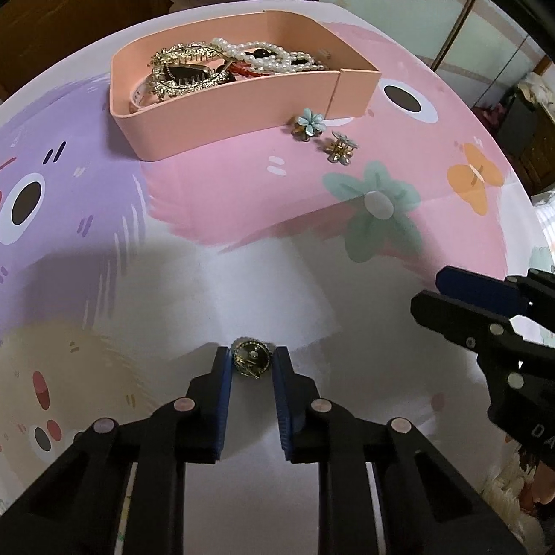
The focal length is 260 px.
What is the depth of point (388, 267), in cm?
13.9
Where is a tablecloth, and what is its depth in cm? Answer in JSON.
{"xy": [206, 295], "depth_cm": 13.8}
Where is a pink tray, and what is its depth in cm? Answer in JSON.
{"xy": [232, 115], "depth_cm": 13.8}
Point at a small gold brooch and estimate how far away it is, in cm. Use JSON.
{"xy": [251, 361], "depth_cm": 12.8}
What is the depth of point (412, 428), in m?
0.062
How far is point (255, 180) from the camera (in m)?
0.151
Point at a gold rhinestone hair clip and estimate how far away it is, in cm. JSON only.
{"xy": [181, 73], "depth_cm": 14.8}
